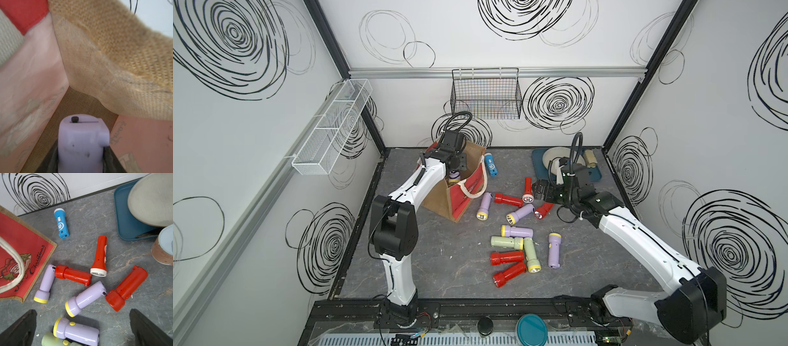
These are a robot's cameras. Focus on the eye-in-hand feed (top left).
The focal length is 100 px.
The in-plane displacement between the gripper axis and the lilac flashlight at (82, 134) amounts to 0.1 cm right and 2.7 cm up.
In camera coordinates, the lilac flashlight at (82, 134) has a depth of 7.0 cm.
